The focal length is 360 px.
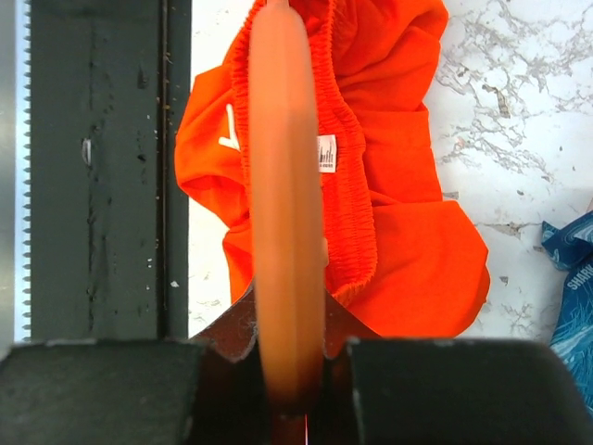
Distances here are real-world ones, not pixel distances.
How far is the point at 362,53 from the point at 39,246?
327mm

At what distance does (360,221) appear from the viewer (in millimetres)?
272

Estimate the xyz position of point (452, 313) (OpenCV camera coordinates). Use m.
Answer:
(0.127, 0.073, 0.290)

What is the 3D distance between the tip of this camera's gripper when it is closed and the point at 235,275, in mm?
177

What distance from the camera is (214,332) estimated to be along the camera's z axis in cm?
8.1

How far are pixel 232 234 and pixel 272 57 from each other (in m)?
0.253

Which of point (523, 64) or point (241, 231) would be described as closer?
point (241, 231)

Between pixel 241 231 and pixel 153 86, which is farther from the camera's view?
pixel 153 86

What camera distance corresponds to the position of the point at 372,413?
3.1 cm

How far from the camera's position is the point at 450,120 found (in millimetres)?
344

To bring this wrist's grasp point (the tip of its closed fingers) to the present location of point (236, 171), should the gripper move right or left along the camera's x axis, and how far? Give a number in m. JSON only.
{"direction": "left", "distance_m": 0.045}

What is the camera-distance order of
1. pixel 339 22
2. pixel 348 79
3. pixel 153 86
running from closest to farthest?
pixel 339 22 < pixel 348 79 < pixel 153 86

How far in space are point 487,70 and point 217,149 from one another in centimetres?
26.9

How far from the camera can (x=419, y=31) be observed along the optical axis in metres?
0.299

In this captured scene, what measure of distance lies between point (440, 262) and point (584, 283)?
0.127m

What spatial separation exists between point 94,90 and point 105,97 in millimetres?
12

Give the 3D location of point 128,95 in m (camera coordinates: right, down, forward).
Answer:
(-0.153, -0.118, 0.330)

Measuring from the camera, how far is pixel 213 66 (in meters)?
0.336

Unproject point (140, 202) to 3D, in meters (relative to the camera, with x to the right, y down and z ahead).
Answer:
(-0.141, -0.019, 0.330)

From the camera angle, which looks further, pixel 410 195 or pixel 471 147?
pixel 471 147

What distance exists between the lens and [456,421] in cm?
3.0

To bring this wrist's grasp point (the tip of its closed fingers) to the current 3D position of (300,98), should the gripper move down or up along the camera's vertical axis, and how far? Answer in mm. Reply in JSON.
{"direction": "up", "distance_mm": 42}

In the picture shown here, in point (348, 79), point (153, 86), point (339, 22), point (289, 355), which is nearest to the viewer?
point (289, 355)

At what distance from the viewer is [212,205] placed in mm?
326

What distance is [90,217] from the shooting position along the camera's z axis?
32.5cm

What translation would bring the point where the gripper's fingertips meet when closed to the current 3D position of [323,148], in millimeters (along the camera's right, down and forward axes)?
(26, -82, 149)

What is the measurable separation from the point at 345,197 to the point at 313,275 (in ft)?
0.739
